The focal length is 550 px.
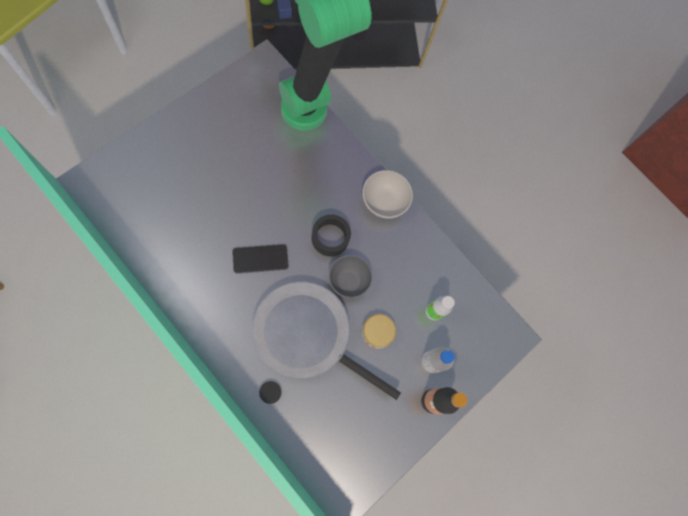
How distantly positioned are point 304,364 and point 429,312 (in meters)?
0.34

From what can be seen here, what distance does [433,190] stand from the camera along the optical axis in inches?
88.52

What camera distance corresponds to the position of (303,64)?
1.25m

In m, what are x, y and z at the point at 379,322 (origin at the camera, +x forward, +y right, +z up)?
(1.390, 0.090, -0.161)

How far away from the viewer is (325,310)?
1.42 metres

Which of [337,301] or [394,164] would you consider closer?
[337,301]

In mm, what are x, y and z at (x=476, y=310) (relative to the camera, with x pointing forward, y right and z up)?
(1460, 352, -138)

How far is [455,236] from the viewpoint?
2205 mm

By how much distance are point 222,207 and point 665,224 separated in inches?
73.75

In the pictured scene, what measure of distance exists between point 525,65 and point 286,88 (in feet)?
4.81

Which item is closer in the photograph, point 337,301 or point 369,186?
point 337,301

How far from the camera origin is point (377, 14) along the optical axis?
6.846 feet

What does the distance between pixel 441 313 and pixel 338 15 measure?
2.352ft

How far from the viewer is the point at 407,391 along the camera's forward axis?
1.39 m

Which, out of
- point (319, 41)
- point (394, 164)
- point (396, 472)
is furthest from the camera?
point (394, 164)

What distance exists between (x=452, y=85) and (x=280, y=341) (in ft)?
5.00

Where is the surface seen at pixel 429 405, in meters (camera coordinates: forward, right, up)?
(1.307, 0.203, -0.349)

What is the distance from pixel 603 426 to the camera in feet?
6.78

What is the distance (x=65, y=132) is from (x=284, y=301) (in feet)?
4.40

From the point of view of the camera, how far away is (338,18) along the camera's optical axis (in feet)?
3.33

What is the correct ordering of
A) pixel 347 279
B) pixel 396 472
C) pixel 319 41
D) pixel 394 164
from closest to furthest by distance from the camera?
pixel 319 41 → pixel 396 472 → pixel 347 279 → pixel 394 164

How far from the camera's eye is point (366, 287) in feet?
4.64
